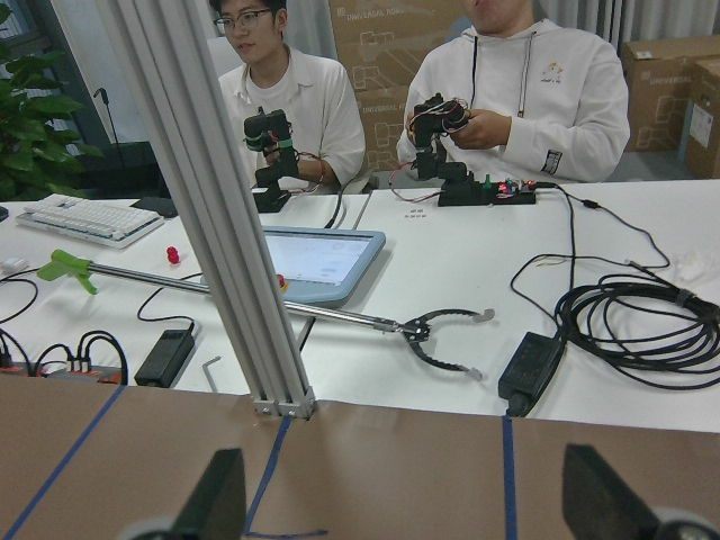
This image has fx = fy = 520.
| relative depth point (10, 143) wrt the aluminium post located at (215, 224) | 208.9 centimetres. |
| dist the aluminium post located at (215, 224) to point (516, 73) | 106.1 centimetres. |
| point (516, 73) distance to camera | 127.2 centimetres. |
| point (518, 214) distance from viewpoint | 102.7 centimetres. |
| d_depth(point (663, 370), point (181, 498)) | 12.9 centimetres. |
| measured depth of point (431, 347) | 75.9 centimetres. |
